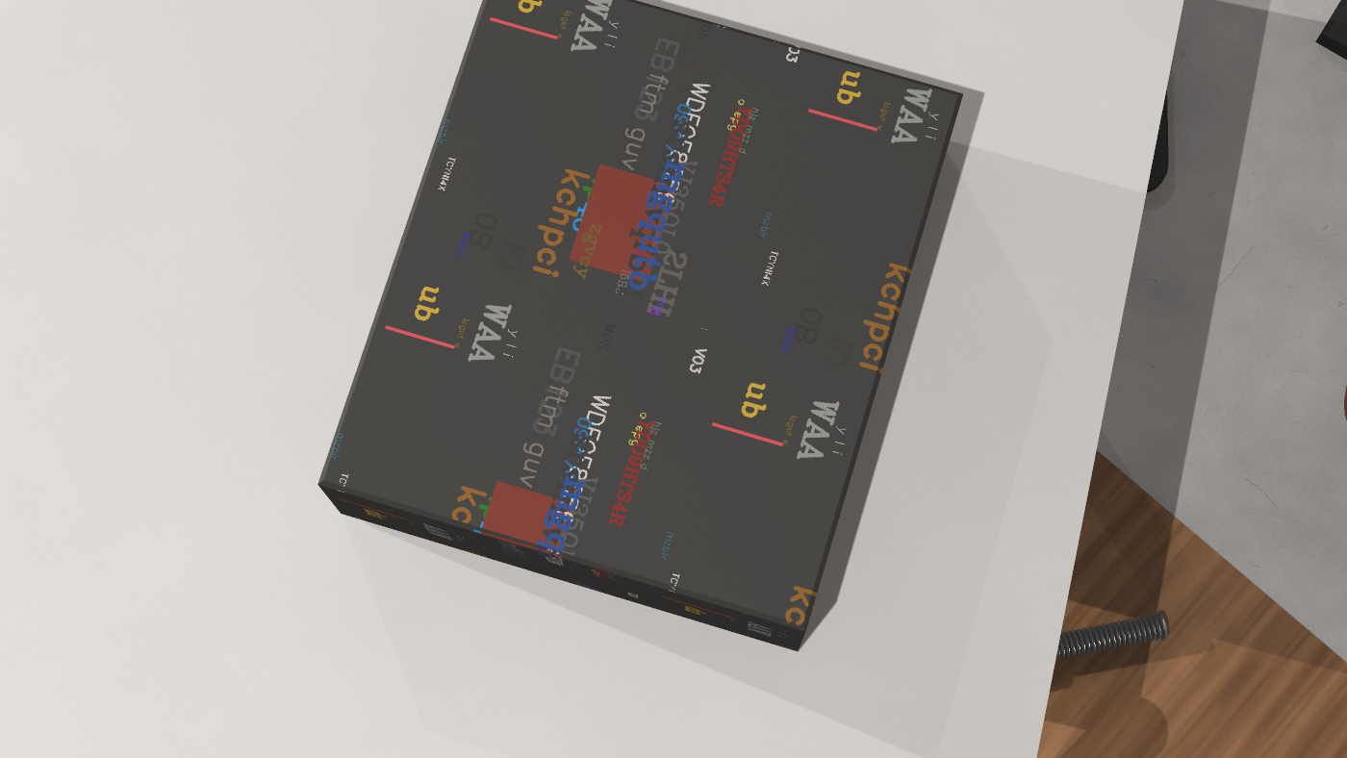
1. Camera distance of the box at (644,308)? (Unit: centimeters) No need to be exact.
39 cm.
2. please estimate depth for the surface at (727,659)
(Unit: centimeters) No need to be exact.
41 cm.
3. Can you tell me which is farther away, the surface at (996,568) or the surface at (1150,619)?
The surface at (1150,619).
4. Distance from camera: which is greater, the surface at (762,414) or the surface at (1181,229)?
The surface at (1181,229).
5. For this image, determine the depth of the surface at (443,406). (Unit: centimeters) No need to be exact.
39 cm.
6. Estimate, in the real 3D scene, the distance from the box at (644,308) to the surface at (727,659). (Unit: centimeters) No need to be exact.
6 cm.
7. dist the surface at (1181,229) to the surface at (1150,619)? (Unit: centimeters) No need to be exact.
15 cm.
